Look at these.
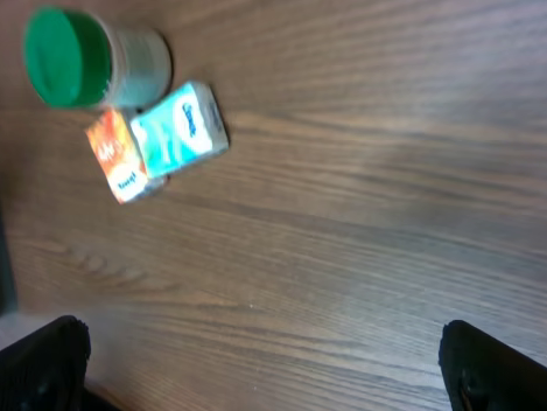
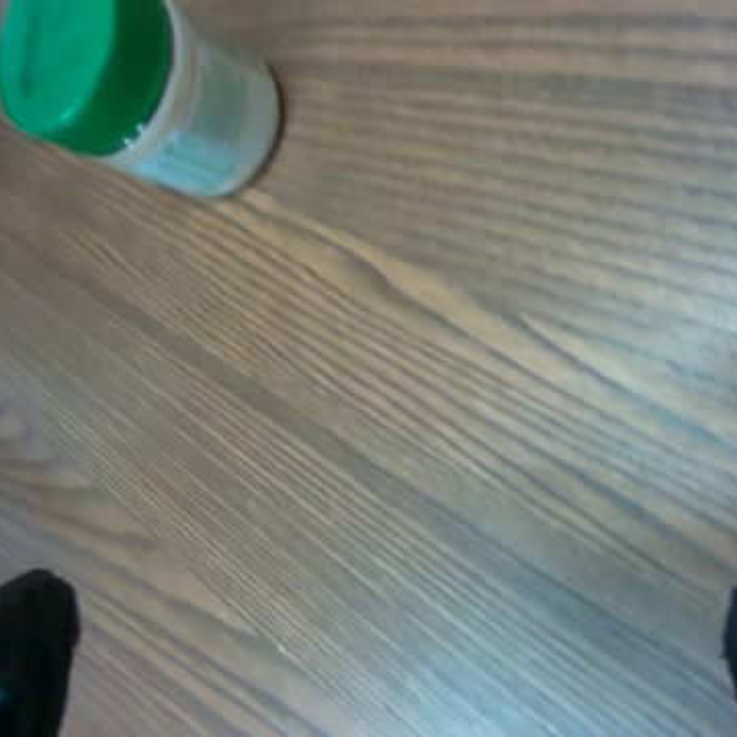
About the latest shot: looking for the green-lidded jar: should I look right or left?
Left.

